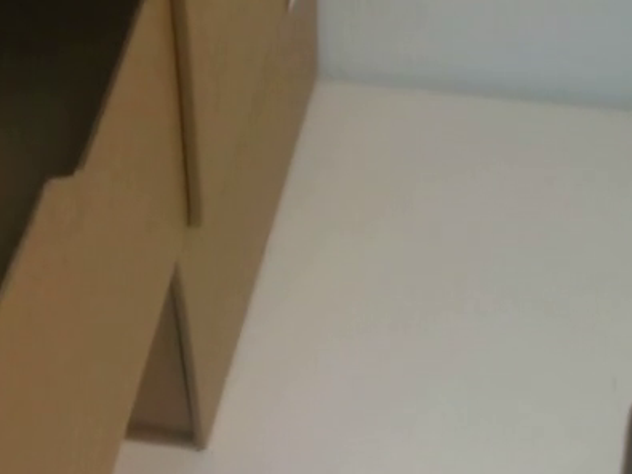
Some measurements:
Looking at this photo, what's the depth of the drawer at (34, 370) in millimeters? 258 millimetres.
Which is further off, the spot at pixel (279, 463) or the spot at pixel (36, 316)? The spot at pixel (279, 463).
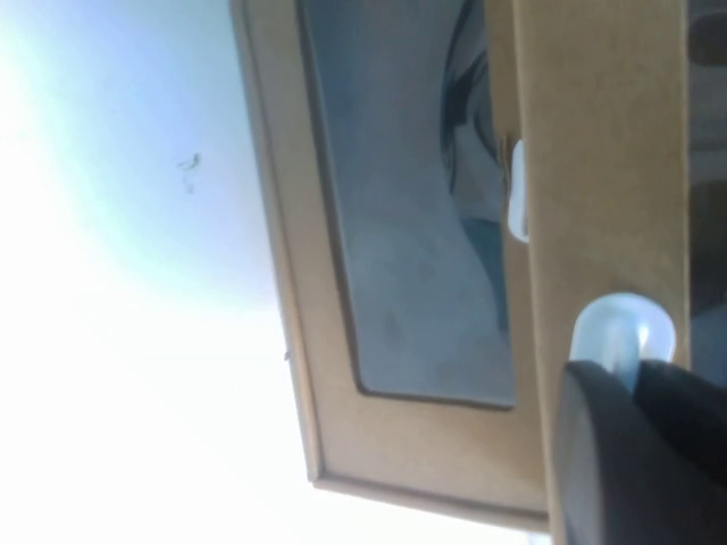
Looking at this photo, what's the depth of the small white knob at (623, 327) in millimeters? 121 millimetres.
Which is further off, the spot at pixel (47, 315) or the spot at pixel (370, 279)? The spot at pixel (370, 279).
